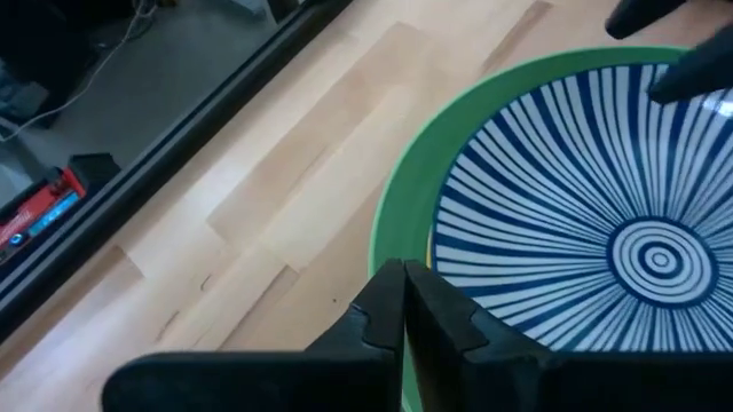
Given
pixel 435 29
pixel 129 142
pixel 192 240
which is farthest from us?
pixel 129 142

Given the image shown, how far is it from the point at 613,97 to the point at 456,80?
101 mm

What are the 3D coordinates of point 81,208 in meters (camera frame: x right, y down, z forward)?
(-0.207, -0.001, 0.264)

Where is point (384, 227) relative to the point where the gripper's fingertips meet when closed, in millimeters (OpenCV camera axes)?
(-3, -10, 79)

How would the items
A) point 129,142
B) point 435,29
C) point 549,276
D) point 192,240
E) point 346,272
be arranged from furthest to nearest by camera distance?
point 129,142, point 435,29, point 192,240, point 346,272, point 549,276

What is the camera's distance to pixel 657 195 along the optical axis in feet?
0.64

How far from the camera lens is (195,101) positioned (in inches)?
11.33

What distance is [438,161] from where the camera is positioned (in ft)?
0.68

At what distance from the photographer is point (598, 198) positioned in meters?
0.20

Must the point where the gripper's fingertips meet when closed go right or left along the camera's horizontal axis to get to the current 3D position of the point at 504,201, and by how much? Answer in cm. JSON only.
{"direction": "right", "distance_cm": 6.3}

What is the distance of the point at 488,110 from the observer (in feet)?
0.70

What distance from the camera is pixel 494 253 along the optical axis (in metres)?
0.19

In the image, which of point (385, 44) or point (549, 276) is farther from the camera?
point (385, 44)

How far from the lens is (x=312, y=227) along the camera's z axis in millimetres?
239

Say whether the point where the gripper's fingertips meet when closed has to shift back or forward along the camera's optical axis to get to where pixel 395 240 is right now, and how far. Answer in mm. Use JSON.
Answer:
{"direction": "forward", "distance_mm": 81}

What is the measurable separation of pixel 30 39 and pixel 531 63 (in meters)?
2.18

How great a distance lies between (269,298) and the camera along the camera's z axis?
0.735 feet

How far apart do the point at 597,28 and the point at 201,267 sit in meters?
0.32

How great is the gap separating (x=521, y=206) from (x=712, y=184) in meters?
0.09

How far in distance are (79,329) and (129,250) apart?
0.06 m

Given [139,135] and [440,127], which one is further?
[139,135]

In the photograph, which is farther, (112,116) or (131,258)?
(112,116)

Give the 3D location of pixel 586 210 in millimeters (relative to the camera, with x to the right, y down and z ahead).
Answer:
(117, 0, 199)

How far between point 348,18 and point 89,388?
1.083 feet

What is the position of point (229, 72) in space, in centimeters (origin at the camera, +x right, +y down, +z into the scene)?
(-11.1, -10.8, 29.2)

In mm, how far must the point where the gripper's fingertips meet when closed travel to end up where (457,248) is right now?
90

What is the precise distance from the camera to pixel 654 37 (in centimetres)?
24.6
